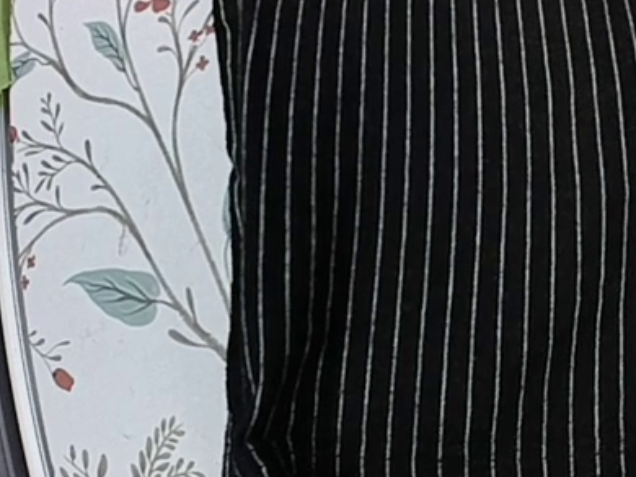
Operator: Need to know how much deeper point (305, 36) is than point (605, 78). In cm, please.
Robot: 2.4 cm
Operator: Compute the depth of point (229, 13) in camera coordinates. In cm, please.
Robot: 14.4 cm
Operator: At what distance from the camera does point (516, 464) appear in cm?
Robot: 9.9 cm
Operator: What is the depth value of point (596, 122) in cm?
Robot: 10.5 cm
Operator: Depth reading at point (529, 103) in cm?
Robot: 11.1 cm
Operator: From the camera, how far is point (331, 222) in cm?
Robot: 12.1 cm
